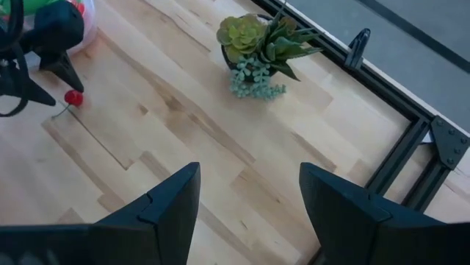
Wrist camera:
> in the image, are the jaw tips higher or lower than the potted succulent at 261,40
lower
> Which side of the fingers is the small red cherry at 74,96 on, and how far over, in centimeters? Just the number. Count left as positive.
+25.6
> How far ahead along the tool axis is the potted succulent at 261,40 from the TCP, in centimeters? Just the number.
24.2
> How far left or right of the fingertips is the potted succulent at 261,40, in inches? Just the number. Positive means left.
-1.0
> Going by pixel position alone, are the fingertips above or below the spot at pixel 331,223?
above
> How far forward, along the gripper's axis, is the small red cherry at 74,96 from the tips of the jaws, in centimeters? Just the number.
26.3
